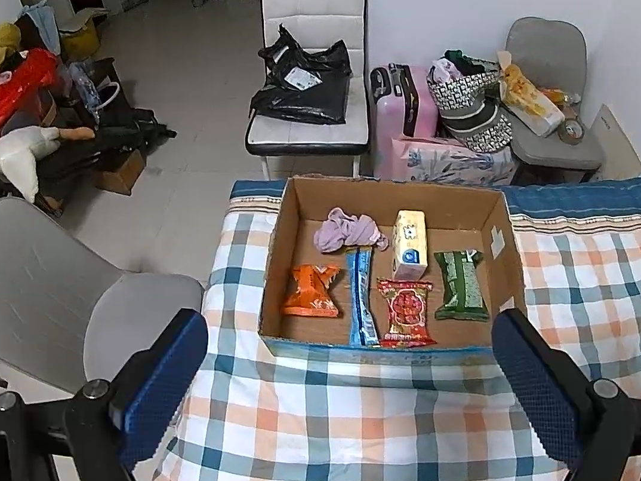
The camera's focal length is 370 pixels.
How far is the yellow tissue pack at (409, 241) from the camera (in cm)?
55.5
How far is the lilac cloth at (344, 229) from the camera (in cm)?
57.0
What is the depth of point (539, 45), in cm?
118.9
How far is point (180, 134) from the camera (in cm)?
185.4
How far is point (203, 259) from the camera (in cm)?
138.7
